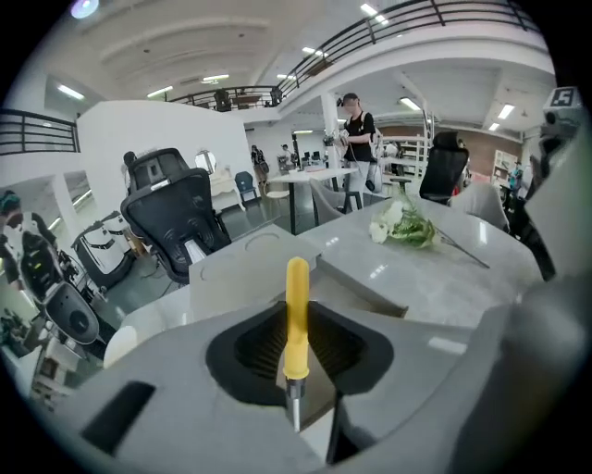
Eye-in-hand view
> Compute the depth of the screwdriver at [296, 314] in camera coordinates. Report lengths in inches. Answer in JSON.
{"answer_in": 3.8}
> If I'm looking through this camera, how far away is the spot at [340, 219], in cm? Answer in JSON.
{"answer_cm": 44.8}
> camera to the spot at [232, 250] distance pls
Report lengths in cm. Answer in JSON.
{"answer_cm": 30.2}
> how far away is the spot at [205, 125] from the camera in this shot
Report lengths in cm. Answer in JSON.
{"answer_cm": 230.0}
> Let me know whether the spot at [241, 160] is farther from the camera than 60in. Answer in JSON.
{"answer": true}
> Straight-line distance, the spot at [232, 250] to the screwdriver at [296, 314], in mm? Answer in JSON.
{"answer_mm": 253}
